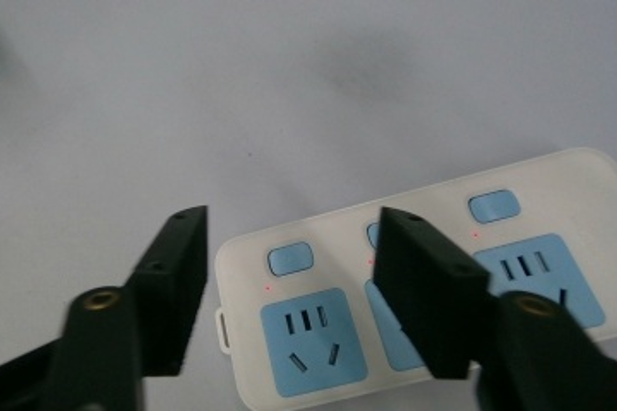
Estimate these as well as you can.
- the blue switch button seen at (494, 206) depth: 15 cm
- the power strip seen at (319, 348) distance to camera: 14 cm
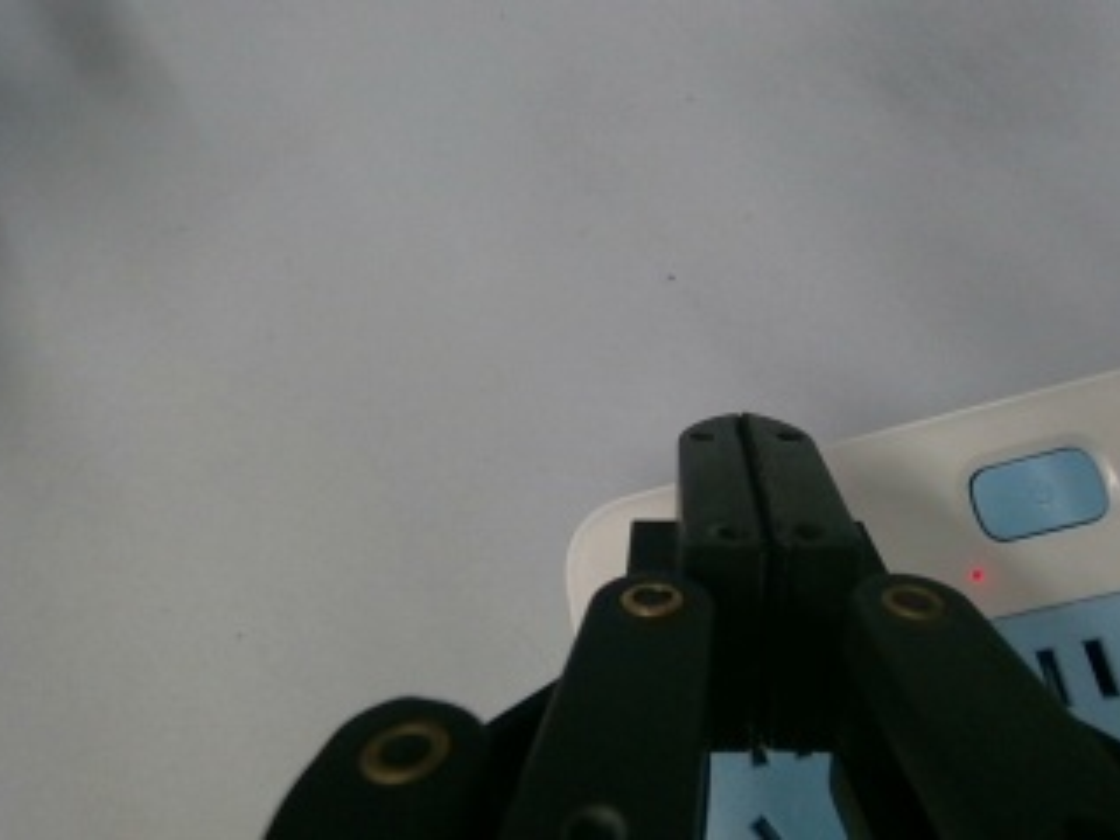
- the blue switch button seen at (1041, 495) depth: 11 cm
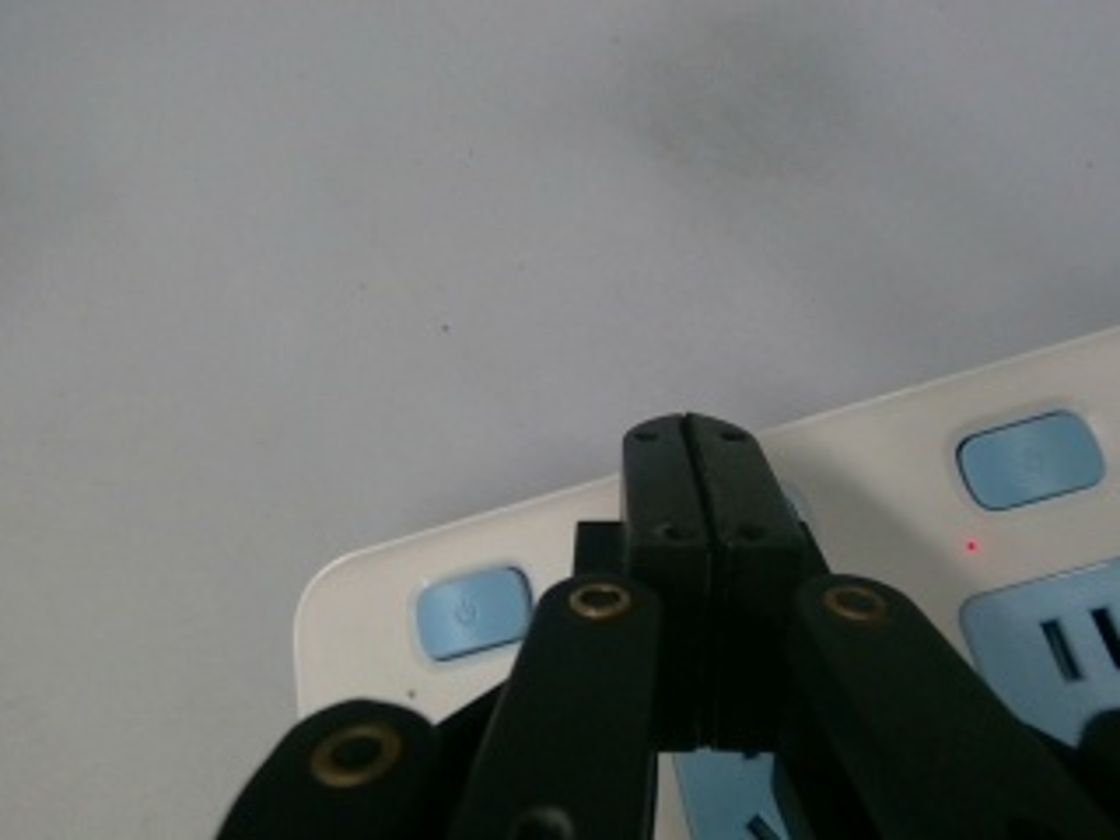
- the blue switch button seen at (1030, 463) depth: 11 cm
